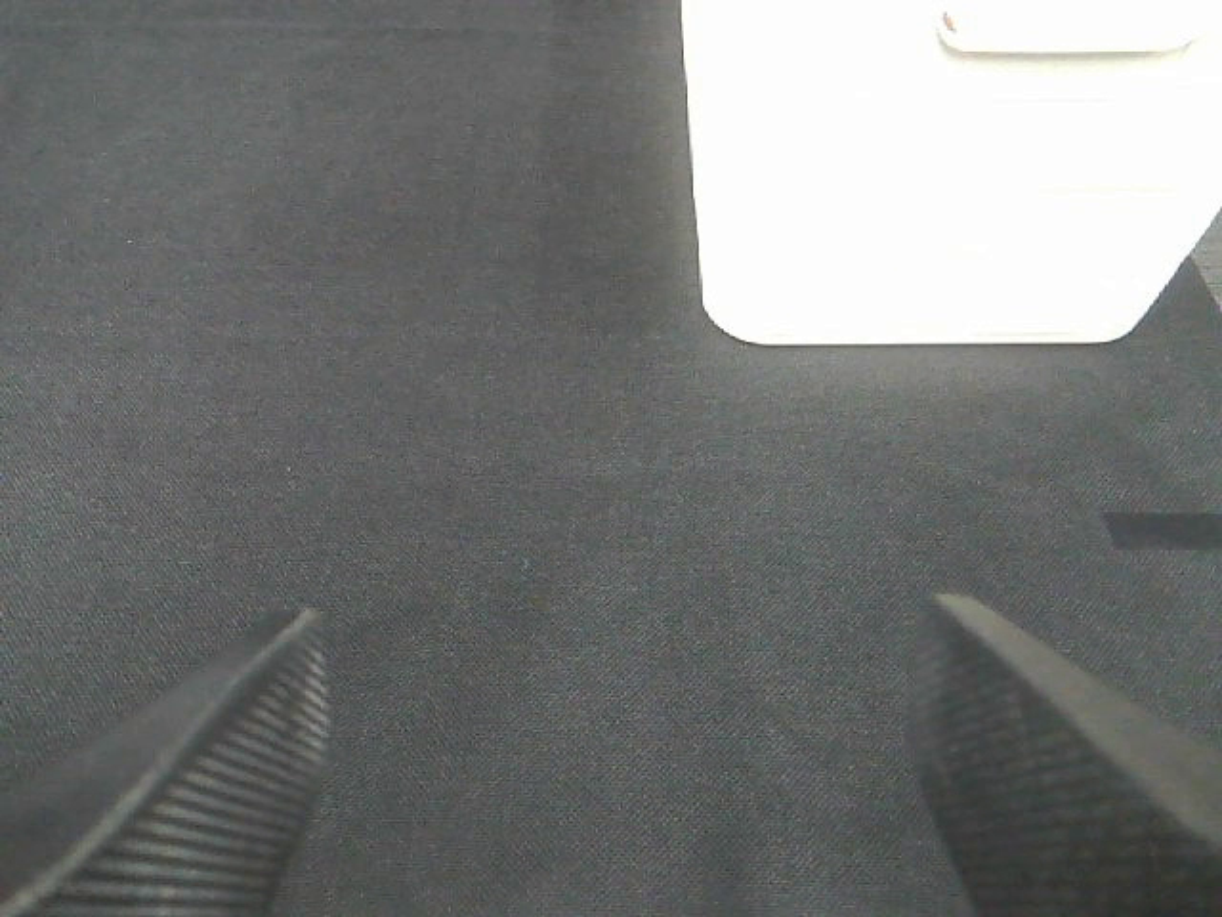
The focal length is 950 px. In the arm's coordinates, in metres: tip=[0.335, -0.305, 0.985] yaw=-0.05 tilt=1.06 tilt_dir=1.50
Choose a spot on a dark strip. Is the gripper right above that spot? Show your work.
Dark strip: pixel (1163, 528)
Where the gripper would land: below the image
Error right in the image ≈ 0.256 m
Error up in the image ≈ 0.179 m
Image right, in the arm's axes = (cos(yaw), sin(yaw)) = (cos(-0.05), sin(-0.05)) = (0.999, -0.050)
Image up, in the arm's axes = (-sin(yaw), cos(yaw)) = (0.050, 0.999)
Move = error right * image right + error up * image up = 0.256 * (0.999, -0.050) + 0.179 * (0.050, 0.999) = (0.265, 0.166) m
Goal = tip + move = (0.335, -0.305) + (0.265, 0.166) = (0.600, -0.139) m
Distance to move = sqrt(0.265^2 + 0.166^2) = 0.313 m
Lined up (within 0.02 m)? 0.313 >= 0.02, so no
